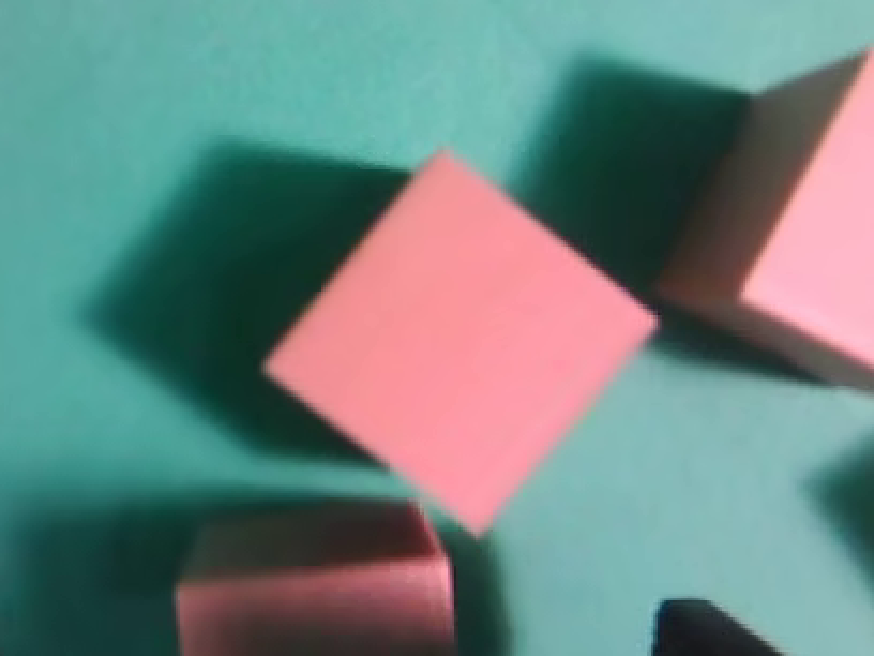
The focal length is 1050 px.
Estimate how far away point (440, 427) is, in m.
0.12
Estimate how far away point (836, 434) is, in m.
0.14
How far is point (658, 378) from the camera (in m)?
0.14
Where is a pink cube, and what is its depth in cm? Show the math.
Pixel: (465, 335)
Opposite edges: (372, 453), (549, 233)
Size in pixels = √((549 - 372)² + (453 - 233)²) = 282 px
True size ≈ 3.1 cm
Depth = focal length × true size / size in pixels = 1050 × 3.1 / 282 = 11.5 cm
